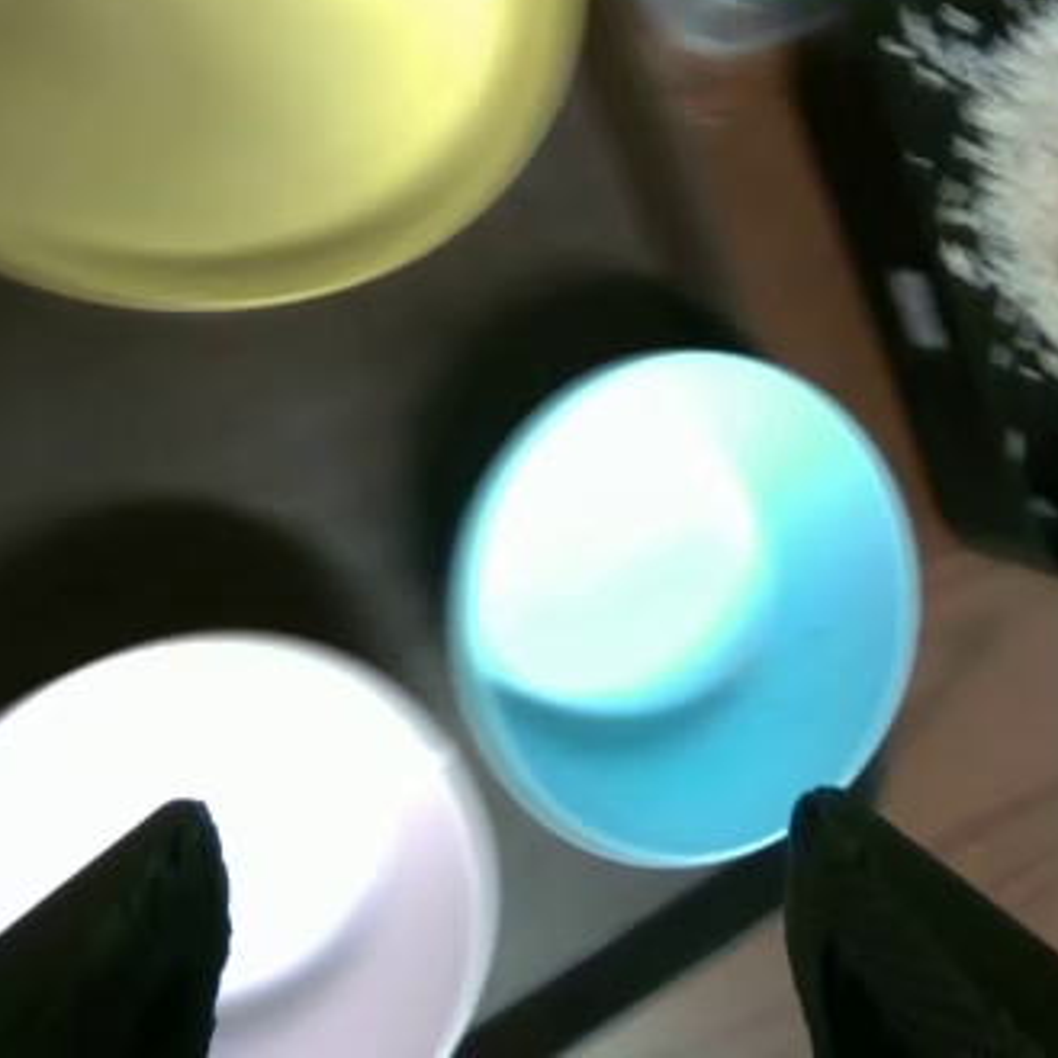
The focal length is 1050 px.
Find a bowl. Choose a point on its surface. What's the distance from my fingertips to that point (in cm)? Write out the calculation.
Where the fingertips would meet: pixel (477, 852), depth ≈ 9.5 cm
Bowl: pixel (683, 564), depth ≈ 28.3 cm
Ahead = object depth - fingertip depth = 28.3 - 9.5 = 18.8 cm
Right of the fingertips ≈ 5.4 cm
Down from the fingertips ≈ -1.2 cm
Straight-line distance = √(ahead² + right² + down²) = √(18.8² + 5.4² + (-1.2)²) = 19.6 cm
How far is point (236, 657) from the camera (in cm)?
21.2
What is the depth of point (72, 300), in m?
0.241
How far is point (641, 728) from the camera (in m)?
0.280
